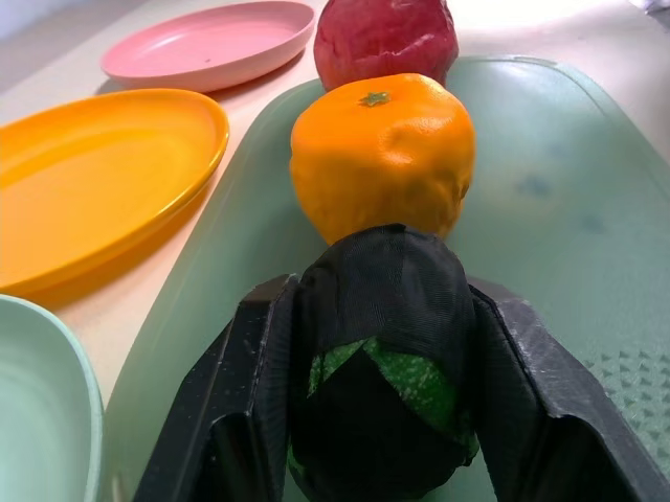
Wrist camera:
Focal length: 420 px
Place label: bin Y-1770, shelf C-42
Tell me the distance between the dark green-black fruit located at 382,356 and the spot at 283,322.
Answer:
2.3 cm
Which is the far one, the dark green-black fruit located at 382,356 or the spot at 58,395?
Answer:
The spot at 58,395
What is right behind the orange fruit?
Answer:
A shiny red, round object
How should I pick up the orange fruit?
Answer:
Grip it gently around its sides so it doesn't roll away.
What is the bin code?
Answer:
The bin code is Y-1770.
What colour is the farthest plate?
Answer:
The farthest plate is pink.
